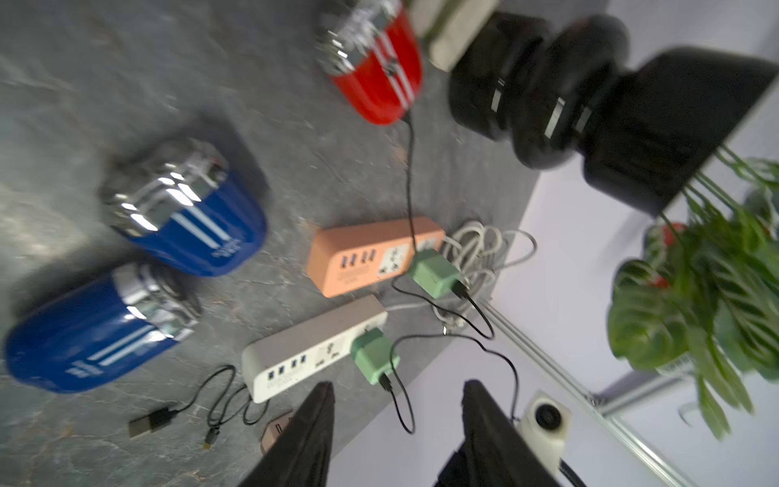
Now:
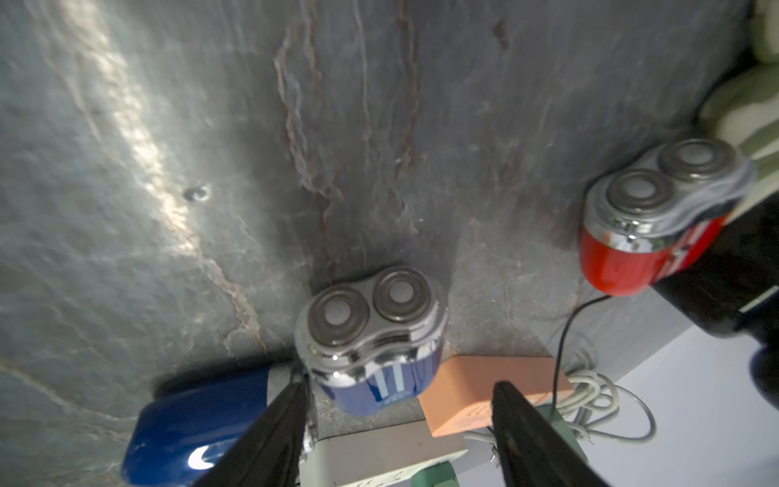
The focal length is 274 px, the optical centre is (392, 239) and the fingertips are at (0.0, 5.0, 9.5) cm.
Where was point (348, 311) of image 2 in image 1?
[129, 178]
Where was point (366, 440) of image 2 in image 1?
[291, 333]
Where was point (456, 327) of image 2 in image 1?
[297, 200]
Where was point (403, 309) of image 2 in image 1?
[168, 160]
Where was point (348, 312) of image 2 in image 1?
[129, 178]
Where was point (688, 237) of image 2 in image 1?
[382, 48]
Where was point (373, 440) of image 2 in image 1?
[297, 330]
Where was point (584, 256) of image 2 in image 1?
[347, 98]
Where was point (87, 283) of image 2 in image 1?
out of view
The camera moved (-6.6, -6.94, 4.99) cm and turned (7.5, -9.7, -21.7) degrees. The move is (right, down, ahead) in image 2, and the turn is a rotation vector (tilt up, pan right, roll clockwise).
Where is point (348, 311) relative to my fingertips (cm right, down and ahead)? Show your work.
In image 1: (129, 178)
Lens distortion: small
Without the rotation = (129, 178) rotated by (-7.5, 9.7, 21.7) degrees = (240, 149)
Parallax in y = 149 - 311 = -162 px
Pixels from centre = 149 - 239 = -90 px
Depth = (focal length * move down - pixels from centre * move ahead) / parallax = (274 * (-6.94) - (-90) * 4.99) / (-162) = (-1901.56 - (-449.1)) / (-162) = -1452.46 / (-162) = 9.0 cm
Right of the camera ≈ -1.4 cm
Down from the camera ≈ 2.2 cm
Offset = (right, down, depth) - fingertips = (-1.4, 2.2, 9.0) - (0.0, 5.0, 9.5) = (-1.4, -2.8, -0.5) cm
Would closing now pinch that exact spot? no
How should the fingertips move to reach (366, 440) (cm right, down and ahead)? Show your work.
In image 1: (291, 333)
Lens distortion: small
Without the rotation = (291, 333) rotated by (-7.5, 9.7, 21.7) degrees = (304, 332)
Parallax in y = 332 - 440 = -108 px
Pixels from centre = 332 - 239 = 93 px
Depth = (focal length * move down - pixels from centre * move ahead) / parallax = (274 * (-6.94) - 93 * 4.99) / (-108) = (-1901.56 - 464.07) / (-108) = -2365.63 / (-108) = 21.9 cm
Right of the camera ≈ -2.1 cm
Down from the camera ≈ 15.0 cm
Offset = (right, down, depth) - fingertips = (-2.1, 15.0, 21.9) - (0.0, 5.0, 9.5) = (-2.1, 10.0, 12.4) cm
Would closing now pinch that exact spot? no
